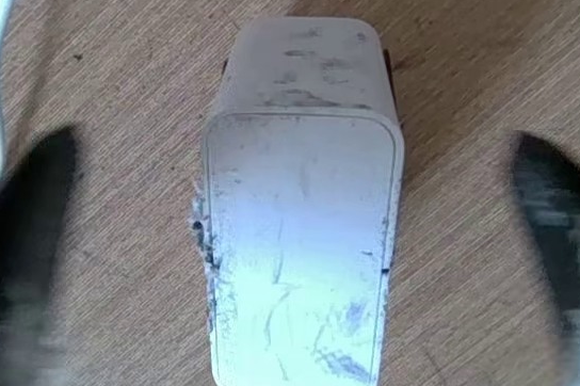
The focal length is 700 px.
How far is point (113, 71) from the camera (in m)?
0.16
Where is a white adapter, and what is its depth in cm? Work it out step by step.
Position in the image: (295, 206)
Edges: (195, 214), (393, 235)
Apparent span = √((393 − 195)² + (235 − 214)²) = 199 px
Actual span ≈ 2.9 cm
Depth = focal length × actual span ÷ apparent span = 700 × 2.9 ÷ 199 = 10.2 cm
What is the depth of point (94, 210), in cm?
16.7
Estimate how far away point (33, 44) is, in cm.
16.1
